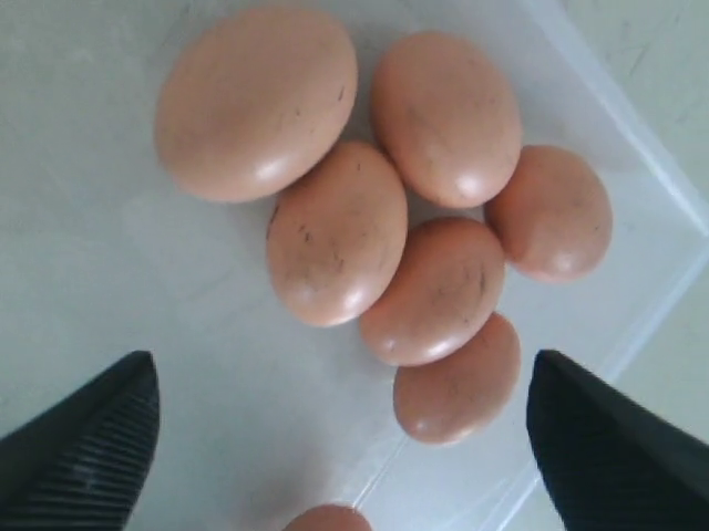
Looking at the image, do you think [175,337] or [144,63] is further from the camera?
[175,337]

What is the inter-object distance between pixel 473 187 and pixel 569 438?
8.0 centimetres

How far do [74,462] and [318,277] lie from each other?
0.083 metres

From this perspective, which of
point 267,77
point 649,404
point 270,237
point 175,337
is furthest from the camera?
point 649,404

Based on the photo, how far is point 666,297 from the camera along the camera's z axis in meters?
0.294

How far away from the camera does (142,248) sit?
0.175 metres

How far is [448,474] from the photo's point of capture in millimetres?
273

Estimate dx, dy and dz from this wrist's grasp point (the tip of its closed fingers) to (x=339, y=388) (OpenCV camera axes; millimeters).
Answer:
(-5, 29, 108)

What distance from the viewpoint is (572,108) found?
0.737ft

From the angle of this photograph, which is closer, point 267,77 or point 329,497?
point 267,77

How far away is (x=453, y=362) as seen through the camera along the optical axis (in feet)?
0.656

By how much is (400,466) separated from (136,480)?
177 mm

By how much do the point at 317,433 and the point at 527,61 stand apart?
171mm

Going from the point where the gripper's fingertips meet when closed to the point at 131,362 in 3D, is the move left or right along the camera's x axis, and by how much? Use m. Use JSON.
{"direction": "left", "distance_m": 0.042}

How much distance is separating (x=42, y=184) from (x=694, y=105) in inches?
10.48

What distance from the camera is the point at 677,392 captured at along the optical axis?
0.329 metres

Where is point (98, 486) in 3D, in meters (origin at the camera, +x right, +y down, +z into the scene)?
(-0.041, 0.039, 0.089)

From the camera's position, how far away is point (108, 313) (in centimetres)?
17.8

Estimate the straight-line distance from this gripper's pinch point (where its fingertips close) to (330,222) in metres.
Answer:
0.049

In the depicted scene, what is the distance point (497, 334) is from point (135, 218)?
0.429ft

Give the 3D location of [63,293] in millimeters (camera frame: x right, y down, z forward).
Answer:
(-90, 16, 170)

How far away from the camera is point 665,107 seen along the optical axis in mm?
245

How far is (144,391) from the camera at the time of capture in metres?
0.105

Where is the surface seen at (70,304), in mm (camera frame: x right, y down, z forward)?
(-89, 19, 173)

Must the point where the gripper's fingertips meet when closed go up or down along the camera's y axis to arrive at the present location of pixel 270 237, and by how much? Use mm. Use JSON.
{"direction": "up", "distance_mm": 34}

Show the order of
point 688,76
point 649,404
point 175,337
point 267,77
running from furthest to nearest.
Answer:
point 649,404 > point 688,76 > point 175,337 > point 267,77
